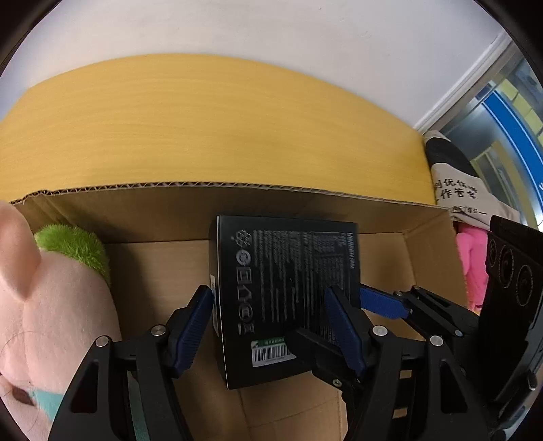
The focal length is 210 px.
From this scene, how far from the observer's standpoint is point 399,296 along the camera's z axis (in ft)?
0.424

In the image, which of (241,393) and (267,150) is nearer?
(241,393)

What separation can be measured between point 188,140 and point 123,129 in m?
0.090

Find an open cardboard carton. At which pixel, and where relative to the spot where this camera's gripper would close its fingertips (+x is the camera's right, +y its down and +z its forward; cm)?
[162, 264], offset (-7.9, -1.1, 1.1)

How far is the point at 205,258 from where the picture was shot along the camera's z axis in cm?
15.4

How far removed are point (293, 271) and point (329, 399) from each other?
0.140 m

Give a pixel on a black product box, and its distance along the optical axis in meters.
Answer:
(285, 291), 0.110 meters

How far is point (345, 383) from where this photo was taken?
6.7cm

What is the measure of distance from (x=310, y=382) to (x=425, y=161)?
25.21 inches

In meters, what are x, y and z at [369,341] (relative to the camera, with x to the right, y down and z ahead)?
(0.039, 0.042, 0.067)

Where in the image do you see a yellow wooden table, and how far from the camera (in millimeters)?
[203,128], 221 millimeters

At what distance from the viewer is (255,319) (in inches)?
4.04

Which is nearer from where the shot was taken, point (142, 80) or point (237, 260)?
point (237, 260)

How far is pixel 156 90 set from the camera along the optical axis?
0.227m

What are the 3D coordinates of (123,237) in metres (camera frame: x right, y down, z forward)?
(-0.106, 0.003, 0.126)

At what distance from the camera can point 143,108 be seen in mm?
206

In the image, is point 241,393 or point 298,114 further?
point 298,114

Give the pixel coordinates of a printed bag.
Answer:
(471, 203)

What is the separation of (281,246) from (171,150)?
17.0cm

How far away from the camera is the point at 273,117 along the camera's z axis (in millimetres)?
273

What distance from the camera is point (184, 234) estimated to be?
0.142 meters
